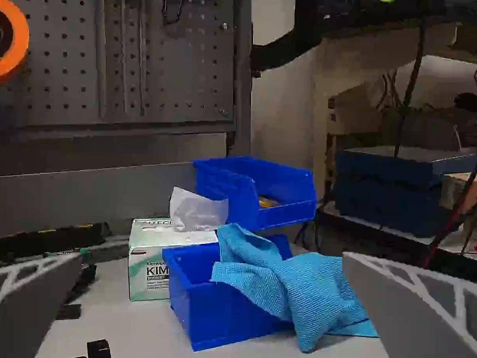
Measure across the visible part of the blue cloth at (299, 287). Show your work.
Physical size: about 20.8 cm
Edges: (222, 227), (362, 336)
Apparent size = sqrt((362 - 222)^2 + (336 - 227)^2) = 177 px
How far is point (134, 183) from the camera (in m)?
0.581
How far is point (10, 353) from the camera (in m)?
0.075
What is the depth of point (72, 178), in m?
0.531
